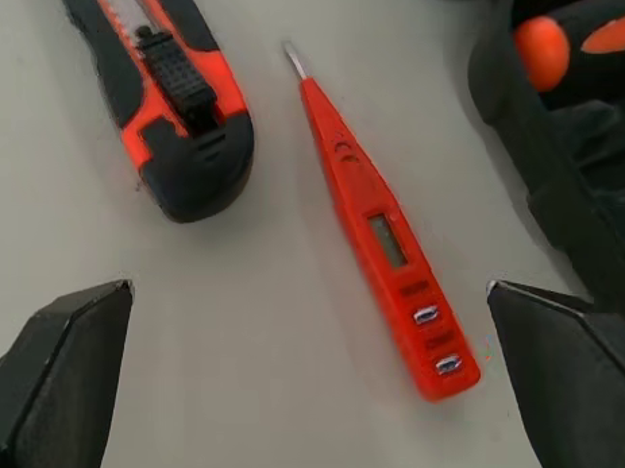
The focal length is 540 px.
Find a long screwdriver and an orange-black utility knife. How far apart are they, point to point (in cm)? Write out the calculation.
Long screwdriver: pixel (427, 333), depth ≈ 14.7 cm
Orange-black utility knife: pixel (172, 93), depth ≈ 15.4 cm
Gap across the image ≈ 9.9 cm
Depth gap = 15.4 - 14.7 = 0.7 cm
Distance = √(gap across the image² + depth gap²) = √(9.9² + 0.7²) = 9.9 cm
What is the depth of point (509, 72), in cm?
15.2
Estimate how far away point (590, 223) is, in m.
0.143
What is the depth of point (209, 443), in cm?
14.3
